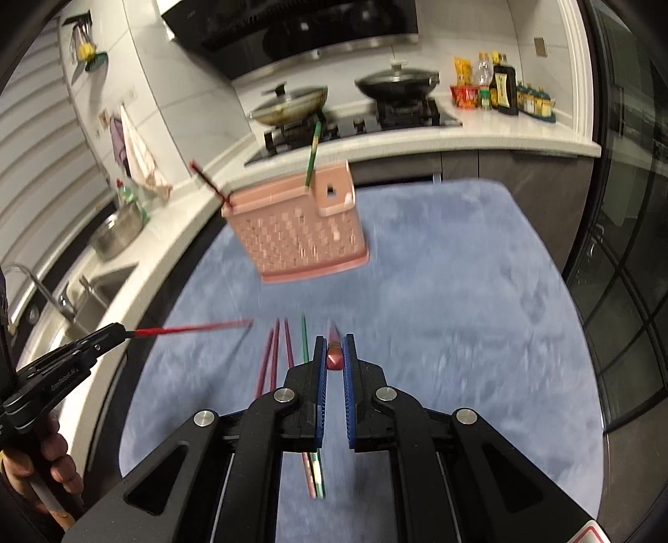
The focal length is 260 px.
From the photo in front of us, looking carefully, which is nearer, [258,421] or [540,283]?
[258,421]

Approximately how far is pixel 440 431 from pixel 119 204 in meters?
1.31

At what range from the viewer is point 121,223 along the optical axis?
0.63 meters

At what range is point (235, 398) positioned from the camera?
0.970ft

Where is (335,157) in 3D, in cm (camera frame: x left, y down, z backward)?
(0.0, -35.3, -68.2)

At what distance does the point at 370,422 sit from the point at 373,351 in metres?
0.24

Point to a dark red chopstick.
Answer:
[334, 360]

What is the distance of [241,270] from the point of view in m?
0.48

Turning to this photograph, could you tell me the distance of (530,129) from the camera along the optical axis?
561 mm

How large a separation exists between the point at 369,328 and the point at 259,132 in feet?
4.17

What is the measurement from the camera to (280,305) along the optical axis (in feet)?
1.27

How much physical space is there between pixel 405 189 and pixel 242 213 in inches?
14.00

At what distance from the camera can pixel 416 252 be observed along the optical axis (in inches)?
15.24

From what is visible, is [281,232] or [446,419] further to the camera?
[281,232]

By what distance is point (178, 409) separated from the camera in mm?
298

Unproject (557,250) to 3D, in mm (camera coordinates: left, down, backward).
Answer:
(-933, -127, -786)

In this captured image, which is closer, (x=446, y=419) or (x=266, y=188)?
(x=446, y=419)

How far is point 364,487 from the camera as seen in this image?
0.19m
